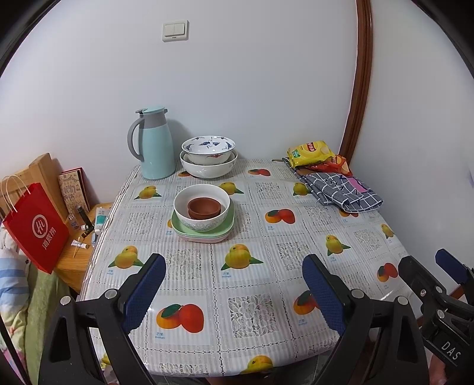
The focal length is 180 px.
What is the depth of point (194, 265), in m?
0.342
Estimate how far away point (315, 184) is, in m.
0.539
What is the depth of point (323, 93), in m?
0.604
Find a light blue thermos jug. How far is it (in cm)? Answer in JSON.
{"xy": [155, 154], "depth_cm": 52.5}
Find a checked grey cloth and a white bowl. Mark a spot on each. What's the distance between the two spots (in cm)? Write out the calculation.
Checked grey cloth: at (352, 195), depth ≈ 52.4 cm
White bowl: at (193, 191), depth ≈ 42.0 cm
Difference across the image ≈ 49.9 cm
Depth difference = 52.4 - 42.0 = 10.4 cm
Distance = sqrt(difference across the image^2 + depth difference^2) = sqrt(49.9^2 + 10.4^2) = 51.0 cm
